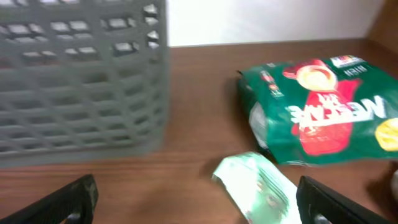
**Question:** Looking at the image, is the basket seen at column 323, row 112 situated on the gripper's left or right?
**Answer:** Right.

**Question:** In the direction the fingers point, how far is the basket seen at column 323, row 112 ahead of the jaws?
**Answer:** 0.18 meters.

